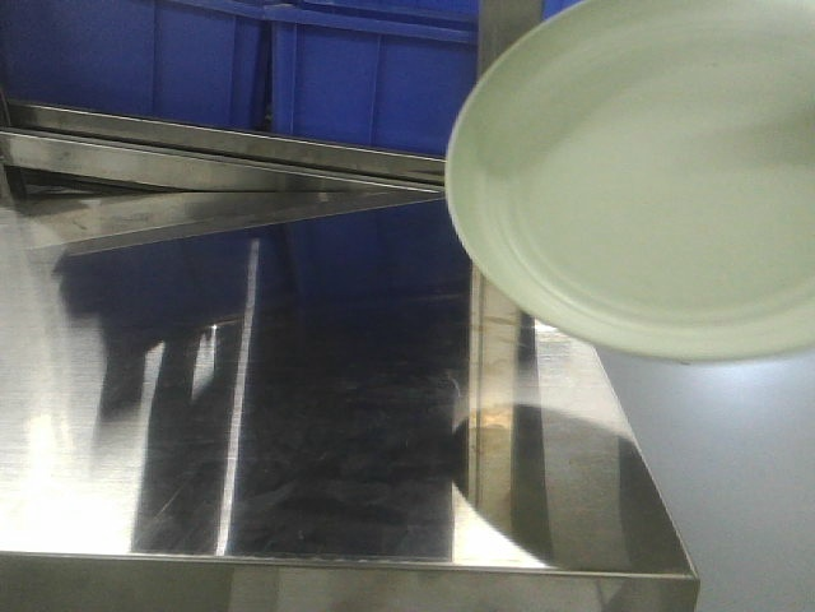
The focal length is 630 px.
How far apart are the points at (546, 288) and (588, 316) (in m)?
0.026
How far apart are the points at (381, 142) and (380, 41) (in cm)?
11.9
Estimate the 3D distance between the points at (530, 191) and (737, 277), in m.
0.108
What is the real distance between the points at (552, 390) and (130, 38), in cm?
75.3
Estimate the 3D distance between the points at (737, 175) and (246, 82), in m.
0.713
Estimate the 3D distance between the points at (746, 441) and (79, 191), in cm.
149.7
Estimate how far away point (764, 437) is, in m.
1.547
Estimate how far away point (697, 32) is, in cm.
34.7
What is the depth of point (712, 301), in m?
0.266
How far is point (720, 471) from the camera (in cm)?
142.9
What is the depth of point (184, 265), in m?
0.951
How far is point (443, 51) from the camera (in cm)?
75.7
